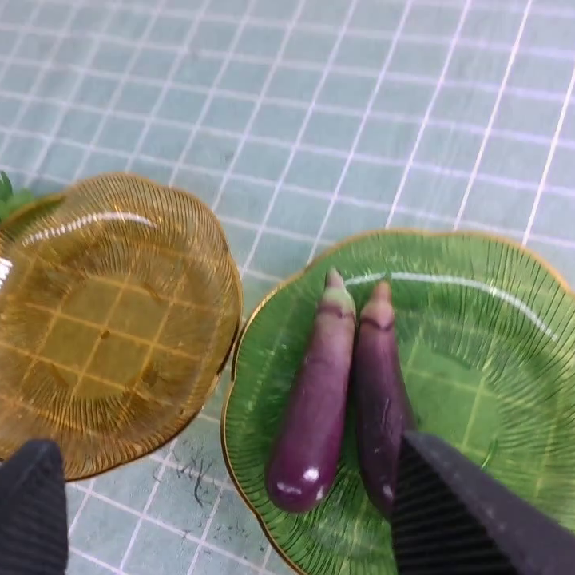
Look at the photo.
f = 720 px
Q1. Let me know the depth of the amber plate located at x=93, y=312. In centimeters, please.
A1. around 59.9 cm

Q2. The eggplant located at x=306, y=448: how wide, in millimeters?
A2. around 37 mm

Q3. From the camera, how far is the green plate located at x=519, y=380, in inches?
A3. around 18.8 in

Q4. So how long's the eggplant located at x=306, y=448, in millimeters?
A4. around 149 mm

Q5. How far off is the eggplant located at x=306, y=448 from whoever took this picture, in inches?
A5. around 18.0 in

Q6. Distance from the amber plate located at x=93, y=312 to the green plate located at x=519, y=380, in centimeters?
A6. around 32.5 cm

